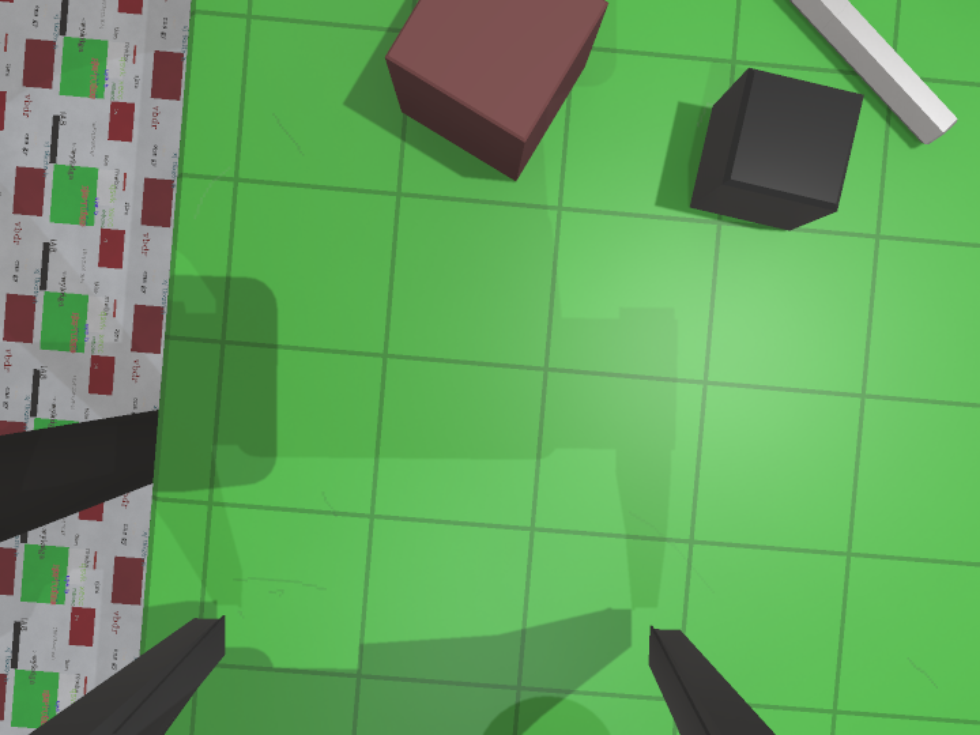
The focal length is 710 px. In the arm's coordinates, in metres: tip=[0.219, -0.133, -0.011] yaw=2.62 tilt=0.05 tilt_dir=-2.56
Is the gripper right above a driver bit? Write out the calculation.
Driver bit: pixel (879, 67)
Where the gripper would land: (440, 615)
Offset right in the image ≈ 0.089 m
Offset up in the image ≈ 0.119 m
Image right, in the arm's axes = (cos(yaw), sin(yaw)) = (cos(2.62), sin(2.62)) = (-0.867, 0.498)
Image up, in the arm's axes = (-sin(yaw), cos(yaw)) = (-0.498, -0.867)
Move = offset right * image right + offset up * image up = 0.089 * (-0.867, 0.498) + 0.119 * (-0.498, -0.867) = (-0.136, -0.059) m
Goal = tip + move = (0.219, -0.133) + (-0.136, -0.059) = (0.083, -0.192) m
Distance to move = sqrt((-0.136)^2 + (-0.059)^2) = 0.148 m
Lined up (within 0.02 m)? 0.148 >= 0.02, so no
